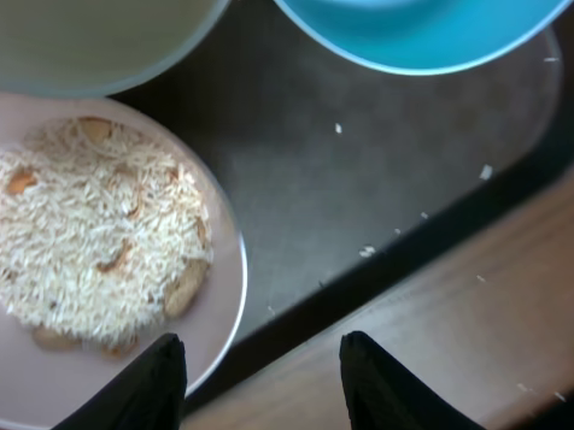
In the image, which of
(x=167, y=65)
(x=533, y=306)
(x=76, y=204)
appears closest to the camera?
(x=167, y=65)

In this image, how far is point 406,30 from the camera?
15.0 centimetres

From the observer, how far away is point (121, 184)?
0.457 feet

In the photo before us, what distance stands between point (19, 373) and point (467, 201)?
7.92 inches

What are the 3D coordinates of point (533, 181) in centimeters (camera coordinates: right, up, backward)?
(11.1, 1.5, -18.4)

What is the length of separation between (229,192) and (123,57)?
95 mm

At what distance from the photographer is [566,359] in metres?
0.237

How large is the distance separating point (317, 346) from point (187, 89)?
13.7 cm

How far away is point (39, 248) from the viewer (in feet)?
0.464

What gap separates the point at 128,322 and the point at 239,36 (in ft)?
0.400

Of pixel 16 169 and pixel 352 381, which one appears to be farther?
pixel 16 169

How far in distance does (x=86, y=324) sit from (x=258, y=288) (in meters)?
0.075

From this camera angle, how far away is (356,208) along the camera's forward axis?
180mm

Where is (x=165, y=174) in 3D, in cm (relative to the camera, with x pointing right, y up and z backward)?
(-4.5, 1.5, -14.2)

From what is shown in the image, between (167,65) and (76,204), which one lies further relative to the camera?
(76,204)

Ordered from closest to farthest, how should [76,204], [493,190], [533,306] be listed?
[76,204] < [493,190] < [533,306]

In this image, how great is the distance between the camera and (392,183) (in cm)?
17.9

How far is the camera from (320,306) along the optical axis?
0.622ft

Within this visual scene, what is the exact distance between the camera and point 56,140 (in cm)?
13.2

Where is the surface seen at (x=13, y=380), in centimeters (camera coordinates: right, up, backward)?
(-10.1, -6.1, -13.7)

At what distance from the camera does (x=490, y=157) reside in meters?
0.184

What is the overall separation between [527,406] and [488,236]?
120mm

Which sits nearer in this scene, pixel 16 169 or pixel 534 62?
pixel 16 169
